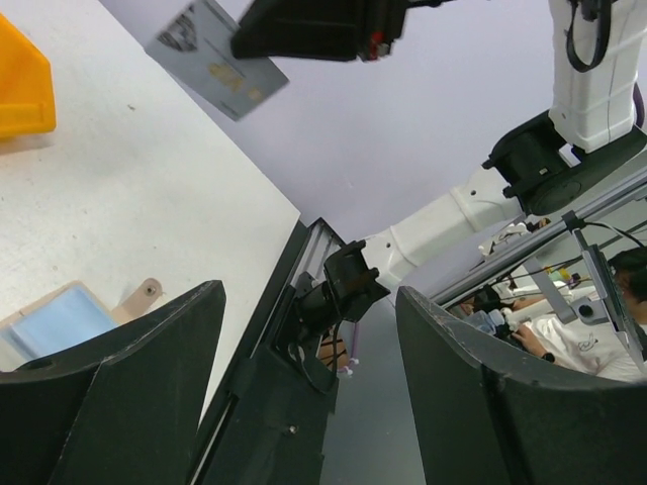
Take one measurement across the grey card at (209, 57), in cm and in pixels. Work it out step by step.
True span ~ 7.7 cm
Endpoints: (175, 20), (255, 107)
Span in the image = sqrt((255 - 175)**2 + (107 - 20)**2) = 118 px
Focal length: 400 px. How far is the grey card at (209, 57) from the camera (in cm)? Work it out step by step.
Depth = focal length * true span / span in the image = 400 * 7.7 / 118 = 26.1 cm
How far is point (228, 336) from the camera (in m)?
0.470
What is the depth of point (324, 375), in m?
0.558
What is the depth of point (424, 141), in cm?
75.4
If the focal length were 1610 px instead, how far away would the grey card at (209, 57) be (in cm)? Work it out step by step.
Depth = focal length * true span / span in the image = 1610 * 7.7 / 118 = 105.1 cm
